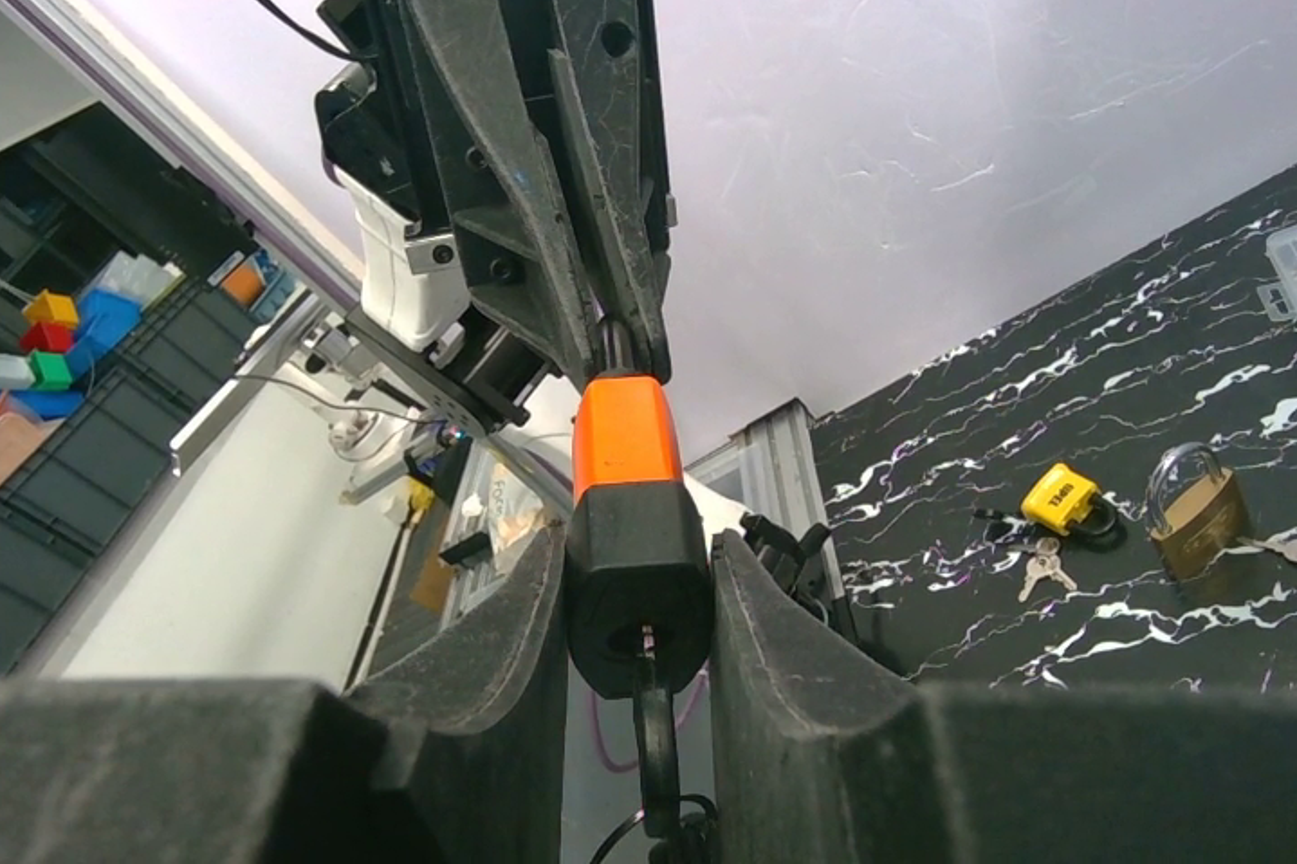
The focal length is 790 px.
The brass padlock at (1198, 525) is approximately 6.7 centimetres in width.
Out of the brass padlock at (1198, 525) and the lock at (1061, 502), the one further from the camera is the lock.
